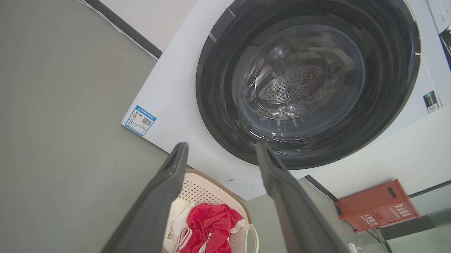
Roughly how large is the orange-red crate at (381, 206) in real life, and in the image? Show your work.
Real span ≈ 48.1 cm
Edges: (341, 220), (409, 197)
Apparent span = √((409 − 341)² + (220 − 197)²) = 72 px
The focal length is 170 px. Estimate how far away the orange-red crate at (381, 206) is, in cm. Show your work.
Depth = focal length × real span ÷ apparent span = 170 × 48.1 ÷ 72 = 113.6 cm
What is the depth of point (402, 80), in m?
0.352
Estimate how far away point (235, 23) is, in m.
0.328
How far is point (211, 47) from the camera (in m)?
0.360
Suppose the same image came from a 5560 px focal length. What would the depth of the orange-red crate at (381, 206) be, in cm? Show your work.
Depth = focal length × real span ÷ apparent span = 5560 × 48.1 ÷ 72 = 3714.4 cm
